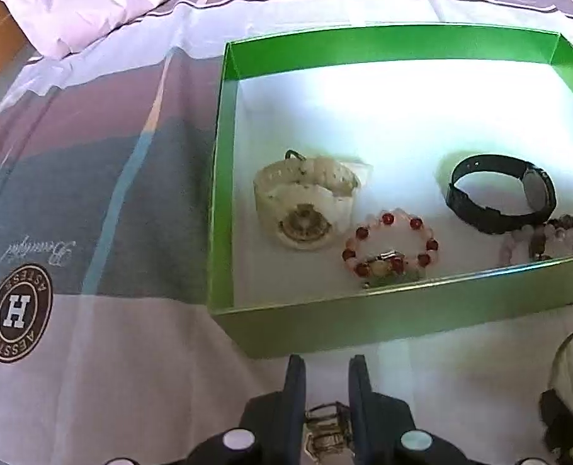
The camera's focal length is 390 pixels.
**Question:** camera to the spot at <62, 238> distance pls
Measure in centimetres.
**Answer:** 27.3

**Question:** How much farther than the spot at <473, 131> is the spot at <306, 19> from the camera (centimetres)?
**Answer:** 13.2

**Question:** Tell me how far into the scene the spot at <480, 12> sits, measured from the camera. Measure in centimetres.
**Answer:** 39.0

